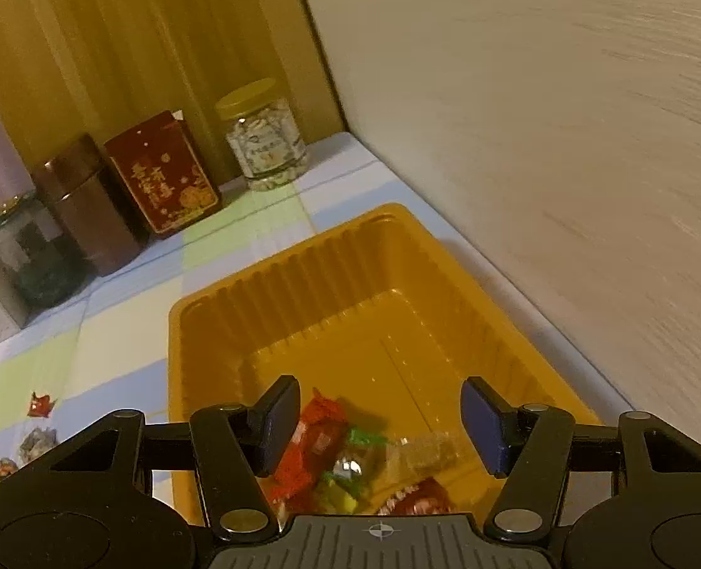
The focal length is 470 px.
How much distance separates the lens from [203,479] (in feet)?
0.22

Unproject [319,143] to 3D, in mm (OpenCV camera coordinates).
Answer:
(-50, -223, 718)

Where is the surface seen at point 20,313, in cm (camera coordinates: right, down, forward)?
(-52.5, 4.9, 60.6)

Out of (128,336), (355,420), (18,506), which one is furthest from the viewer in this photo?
(128,336)

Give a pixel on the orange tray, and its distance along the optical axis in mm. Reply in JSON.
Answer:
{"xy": [206, 315], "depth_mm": 374}

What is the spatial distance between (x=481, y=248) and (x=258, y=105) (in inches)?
14.34

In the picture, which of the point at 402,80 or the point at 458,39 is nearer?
the point at 458,39

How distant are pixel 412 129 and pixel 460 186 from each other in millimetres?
95

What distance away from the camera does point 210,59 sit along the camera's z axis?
2.001 ft

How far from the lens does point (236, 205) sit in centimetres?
64.6

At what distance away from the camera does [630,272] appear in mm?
205

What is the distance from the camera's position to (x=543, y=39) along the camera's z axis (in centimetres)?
18.7

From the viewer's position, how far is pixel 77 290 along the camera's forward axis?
63.4cm

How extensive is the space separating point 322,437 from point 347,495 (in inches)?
1.54

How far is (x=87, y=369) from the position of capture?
1.542 feet

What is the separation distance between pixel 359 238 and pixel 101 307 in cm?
39.5

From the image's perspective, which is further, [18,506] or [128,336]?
[128,336]

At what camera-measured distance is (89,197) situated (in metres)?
0.57
